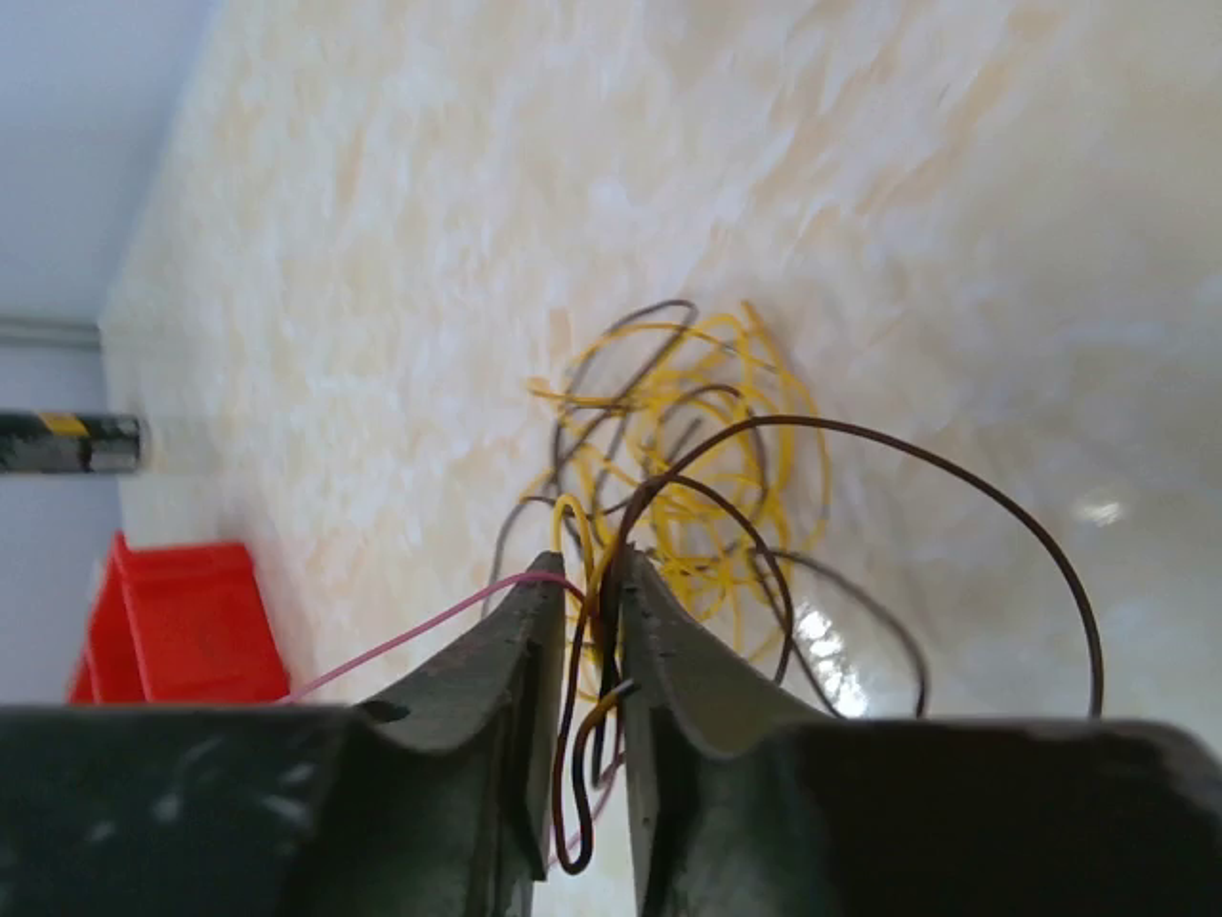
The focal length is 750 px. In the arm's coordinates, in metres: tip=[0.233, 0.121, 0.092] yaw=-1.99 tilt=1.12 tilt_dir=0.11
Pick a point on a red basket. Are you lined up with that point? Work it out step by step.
Red basket: at (180, 635)
Spot straight below the gripper: (815, 541)
Gap right in the image ≈ -0.393 m
Gap up in the image ≈ -0.079 m
Image right, in the arm's axes = (cos(yaw), sin(yaw)) = (cos(-1.99), sin(-1.99)) = (-0.407, -0.913)
Image up, in the arm's axes = (-sin(yaw), cos(yaw)) = (0.913, -0.407)
Move = gap right * image right + gap up * image up = -0.393 * (-0.407, -0.913) + (-0.079) * (0.913, -0.407) = (0.088, 0.391) m
Target = tip + move = (0.233, 0.121) + (0.088, 0.391) = (0.321, 0.512) m
Length of the move = sqrt(0.088^2 + 0.391^2) = 0.401 m
Lined up (within 0.02 m)? 0.401 >= 0.02, so no
